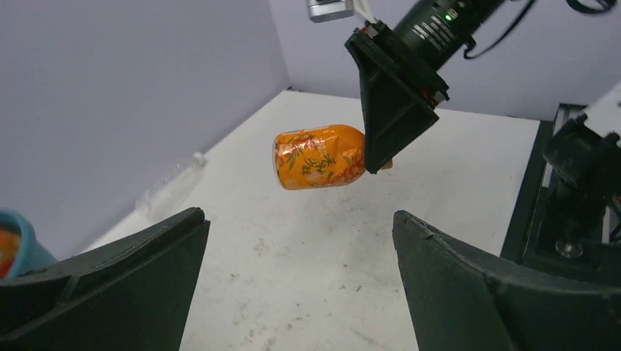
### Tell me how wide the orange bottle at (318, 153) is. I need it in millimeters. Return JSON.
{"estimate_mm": 57}

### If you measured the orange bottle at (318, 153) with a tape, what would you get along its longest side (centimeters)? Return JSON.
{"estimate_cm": 8.8}

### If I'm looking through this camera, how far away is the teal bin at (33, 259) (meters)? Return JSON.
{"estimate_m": 0.276}

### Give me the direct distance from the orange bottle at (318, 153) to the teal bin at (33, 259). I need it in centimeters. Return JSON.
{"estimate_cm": 27.1}

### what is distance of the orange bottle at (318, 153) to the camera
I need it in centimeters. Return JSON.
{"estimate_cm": 30.5}

